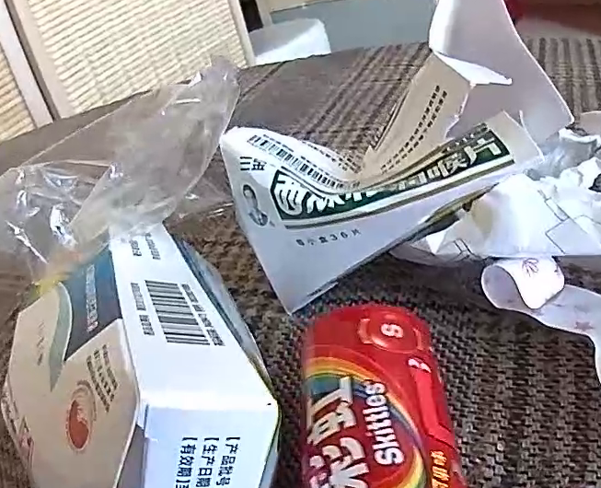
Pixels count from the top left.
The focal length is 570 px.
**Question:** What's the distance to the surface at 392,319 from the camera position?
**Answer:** 14.0 cm

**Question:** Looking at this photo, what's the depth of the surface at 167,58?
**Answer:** 95.5 cm

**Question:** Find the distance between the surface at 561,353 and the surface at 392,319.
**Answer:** 4.9 cm

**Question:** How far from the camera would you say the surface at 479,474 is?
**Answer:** 12.1 cm

